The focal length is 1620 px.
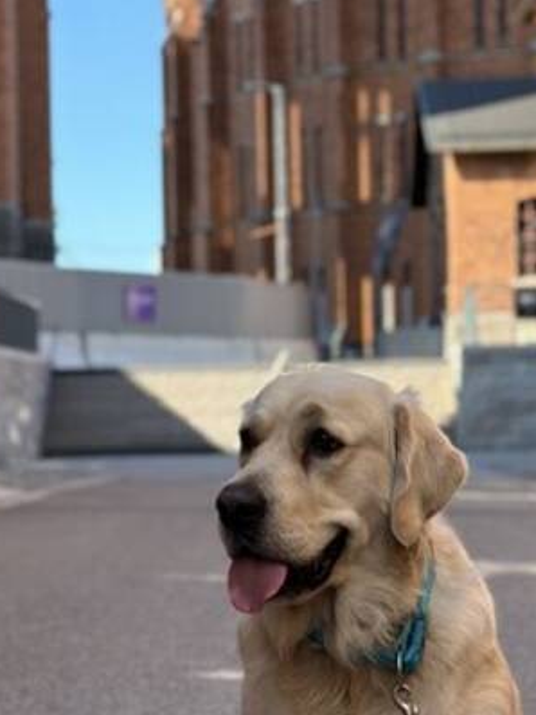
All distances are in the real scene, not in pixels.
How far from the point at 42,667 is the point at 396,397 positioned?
4865mm

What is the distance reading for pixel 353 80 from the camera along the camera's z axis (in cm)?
6799

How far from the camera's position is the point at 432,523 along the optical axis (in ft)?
9.46

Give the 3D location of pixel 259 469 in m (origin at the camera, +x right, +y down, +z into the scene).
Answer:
(-0.01, 0.19, 2.71)

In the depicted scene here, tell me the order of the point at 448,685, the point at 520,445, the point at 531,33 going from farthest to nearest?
the point at 531,33 → the point at 520,445 → the point at 448,685

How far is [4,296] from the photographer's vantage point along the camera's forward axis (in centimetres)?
3683

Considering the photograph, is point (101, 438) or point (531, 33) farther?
point (531, 33)

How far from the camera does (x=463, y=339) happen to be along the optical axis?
1601 inches

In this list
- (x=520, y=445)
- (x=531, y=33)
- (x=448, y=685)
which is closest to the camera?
(x=448, y=685)

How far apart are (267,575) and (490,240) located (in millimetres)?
40009

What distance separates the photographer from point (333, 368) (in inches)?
111

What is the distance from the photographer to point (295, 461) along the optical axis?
107 inches

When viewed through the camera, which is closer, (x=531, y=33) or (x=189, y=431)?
(x=189, y=431)

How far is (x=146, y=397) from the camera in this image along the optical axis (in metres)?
41.7

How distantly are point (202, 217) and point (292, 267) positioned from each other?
326 inches

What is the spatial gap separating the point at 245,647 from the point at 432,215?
48104 millimetres

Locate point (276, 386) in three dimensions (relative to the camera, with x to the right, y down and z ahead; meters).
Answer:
(0.01, 0.05, 2.81)

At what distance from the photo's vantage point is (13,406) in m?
36.3

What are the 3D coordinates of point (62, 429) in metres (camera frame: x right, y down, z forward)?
(-5.20, 1.82, 40.69)

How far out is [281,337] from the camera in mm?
52727

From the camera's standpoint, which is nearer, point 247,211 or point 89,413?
point 89,413

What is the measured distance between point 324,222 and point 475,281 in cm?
2545

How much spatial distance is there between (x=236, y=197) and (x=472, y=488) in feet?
173
